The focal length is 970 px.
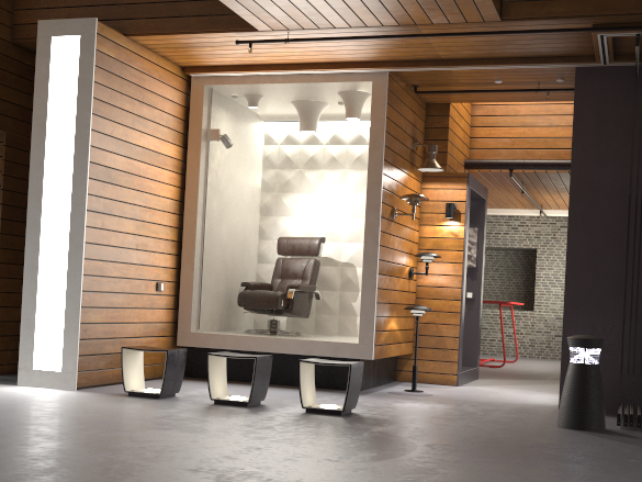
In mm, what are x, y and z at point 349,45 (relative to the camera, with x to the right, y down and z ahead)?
(246, -1687, 8511)

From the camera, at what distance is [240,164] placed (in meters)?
10.7

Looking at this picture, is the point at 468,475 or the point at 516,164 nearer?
the point at 468,475

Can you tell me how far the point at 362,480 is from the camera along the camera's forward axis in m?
4.59

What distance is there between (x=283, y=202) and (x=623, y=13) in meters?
4.83

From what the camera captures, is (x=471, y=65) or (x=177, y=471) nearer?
(x=177, y=471)

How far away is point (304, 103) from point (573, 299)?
3487 millimetres

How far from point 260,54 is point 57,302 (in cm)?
291

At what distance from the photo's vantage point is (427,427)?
22.1 feet

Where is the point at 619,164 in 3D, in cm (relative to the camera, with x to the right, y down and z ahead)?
(261, -67, 858)

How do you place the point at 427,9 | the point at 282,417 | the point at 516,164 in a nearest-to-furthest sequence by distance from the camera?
the point at 282,417 < the point at 427,9 < the point at 516,164

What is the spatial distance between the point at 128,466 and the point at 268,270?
259 inches

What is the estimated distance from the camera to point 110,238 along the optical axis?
8406mm

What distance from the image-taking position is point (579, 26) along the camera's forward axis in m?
7.62

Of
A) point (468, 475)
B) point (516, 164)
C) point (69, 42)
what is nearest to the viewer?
point (468, 475)

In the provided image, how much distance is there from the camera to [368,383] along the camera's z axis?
952 cm

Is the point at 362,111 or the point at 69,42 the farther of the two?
the point at 362,111

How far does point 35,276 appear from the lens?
8.12 m

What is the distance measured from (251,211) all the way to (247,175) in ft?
1.39

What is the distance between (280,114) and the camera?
11.0 meters

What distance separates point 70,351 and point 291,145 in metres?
4.17

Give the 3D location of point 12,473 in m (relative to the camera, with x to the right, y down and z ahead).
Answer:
(-1.38, 1.04, 4.28)

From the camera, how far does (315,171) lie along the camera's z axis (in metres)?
11.1
